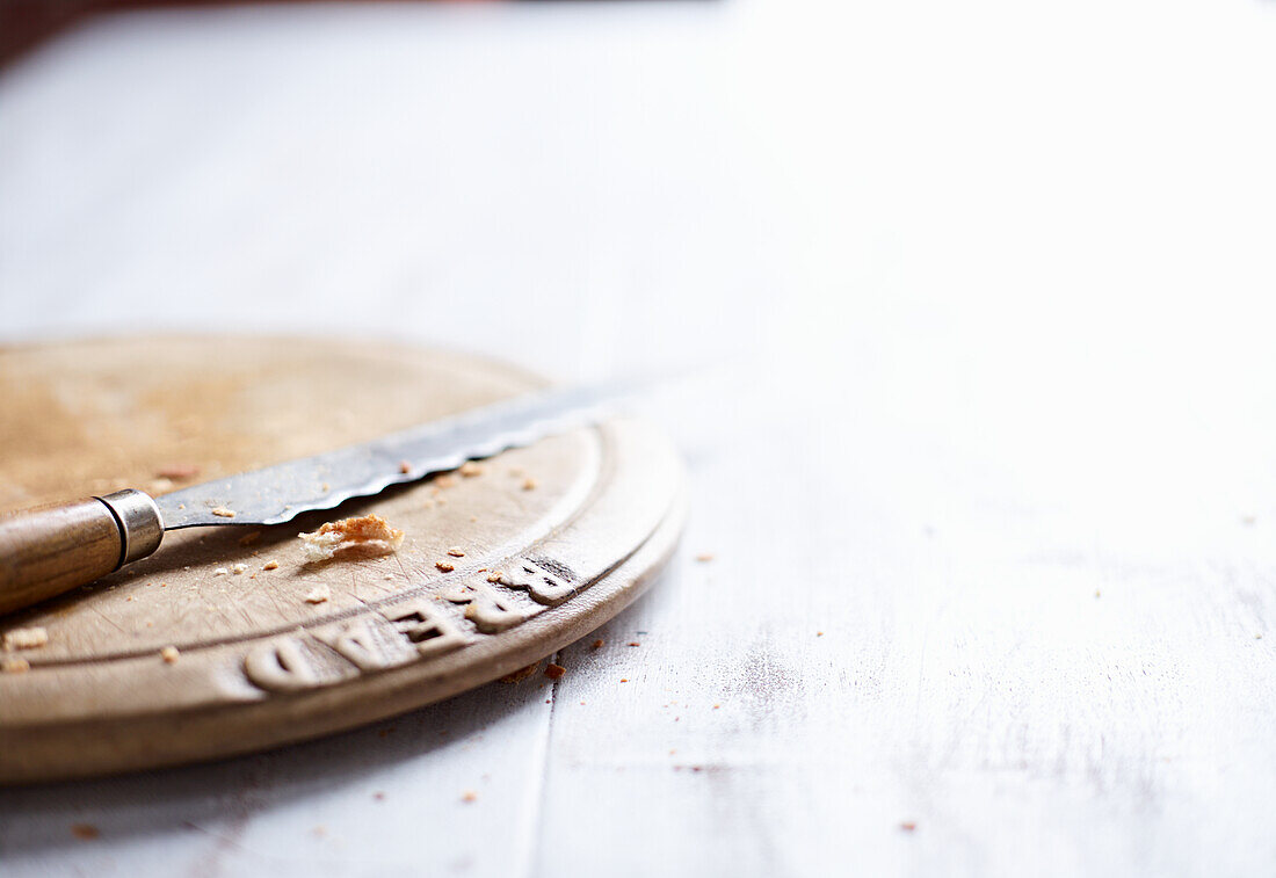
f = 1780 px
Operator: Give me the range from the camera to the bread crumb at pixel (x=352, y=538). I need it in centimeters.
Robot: Roughly 52.2 centimeters from the viewpoint.
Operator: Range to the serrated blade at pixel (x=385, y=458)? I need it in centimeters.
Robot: I'd say 57.0 centimeters.
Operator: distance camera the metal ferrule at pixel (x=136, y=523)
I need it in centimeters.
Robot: The camera is 49.3 centimeters from the metal ferrule at pixel (x=136, y=523).
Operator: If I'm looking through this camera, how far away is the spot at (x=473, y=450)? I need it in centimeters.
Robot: About 58.4 centimeters.
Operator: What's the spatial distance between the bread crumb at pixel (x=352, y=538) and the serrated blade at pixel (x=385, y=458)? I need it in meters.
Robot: ~0.054 meters
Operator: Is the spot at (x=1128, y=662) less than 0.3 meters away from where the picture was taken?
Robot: no
